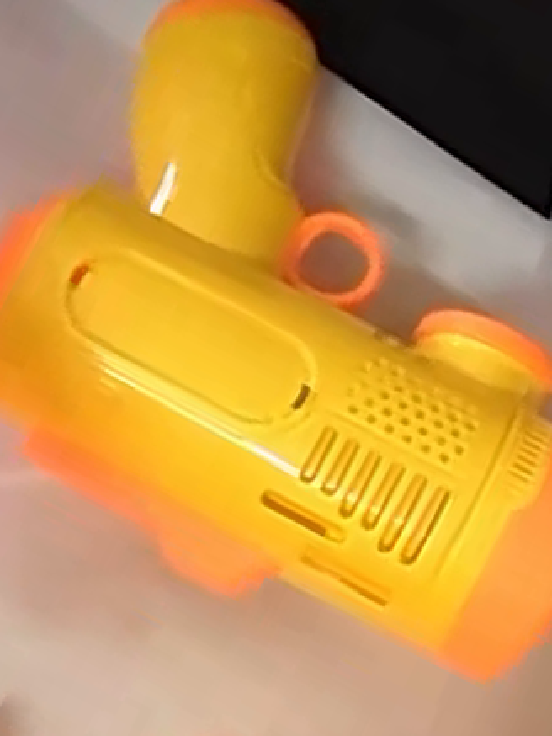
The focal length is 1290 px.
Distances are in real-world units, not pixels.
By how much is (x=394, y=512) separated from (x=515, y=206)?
0.105 meters

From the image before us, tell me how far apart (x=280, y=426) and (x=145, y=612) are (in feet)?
0.233

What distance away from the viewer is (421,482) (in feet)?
0.836

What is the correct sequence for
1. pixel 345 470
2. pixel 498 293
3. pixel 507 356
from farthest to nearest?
pixel 498 293 > pixel 507 356 > pixel 345 470

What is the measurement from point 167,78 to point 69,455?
0.093 meters

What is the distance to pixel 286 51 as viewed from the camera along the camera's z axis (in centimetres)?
30.7

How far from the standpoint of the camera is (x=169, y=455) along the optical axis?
0.263 metres

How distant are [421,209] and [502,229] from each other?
0.068 feet

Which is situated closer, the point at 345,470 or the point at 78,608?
the point at 345,470

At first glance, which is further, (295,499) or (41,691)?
(41,691)

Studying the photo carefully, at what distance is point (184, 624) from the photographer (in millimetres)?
302

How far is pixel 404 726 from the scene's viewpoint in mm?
299

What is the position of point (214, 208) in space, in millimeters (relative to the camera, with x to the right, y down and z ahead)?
(-14, -37, 295)

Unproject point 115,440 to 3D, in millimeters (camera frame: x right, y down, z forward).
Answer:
(-33, 15, 266)

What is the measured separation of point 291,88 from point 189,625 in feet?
0.421

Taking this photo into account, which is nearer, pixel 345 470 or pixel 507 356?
pixel 345 470

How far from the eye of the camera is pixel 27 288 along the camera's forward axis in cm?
26.4

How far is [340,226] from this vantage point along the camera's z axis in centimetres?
29.9

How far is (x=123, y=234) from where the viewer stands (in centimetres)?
26.9

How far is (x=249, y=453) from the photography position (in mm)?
257

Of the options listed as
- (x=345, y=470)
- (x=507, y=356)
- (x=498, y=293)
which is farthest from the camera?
(x=498, y=293)

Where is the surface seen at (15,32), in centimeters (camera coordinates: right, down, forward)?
(-6.7, -8.7, 33.5)

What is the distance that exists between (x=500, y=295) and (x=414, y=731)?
0.106 metres
